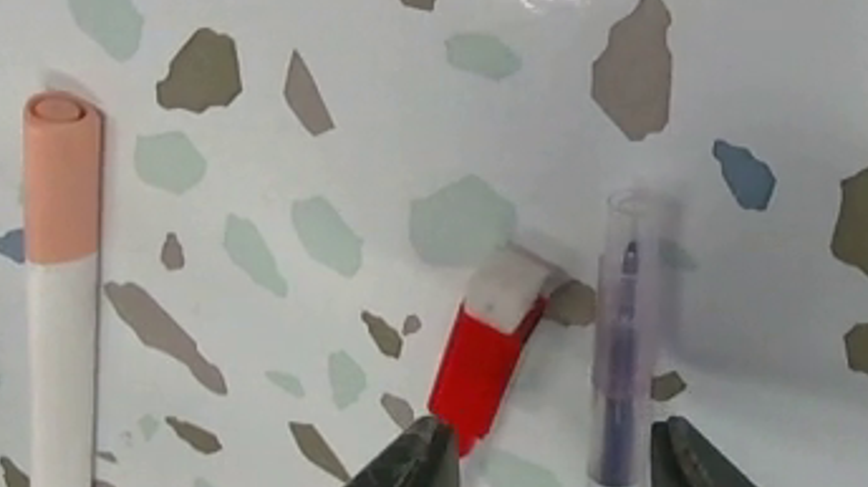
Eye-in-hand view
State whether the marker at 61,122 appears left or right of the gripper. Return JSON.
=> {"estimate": "left"}
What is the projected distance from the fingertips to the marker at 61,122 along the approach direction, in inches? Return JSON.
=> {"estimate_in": 2.0}
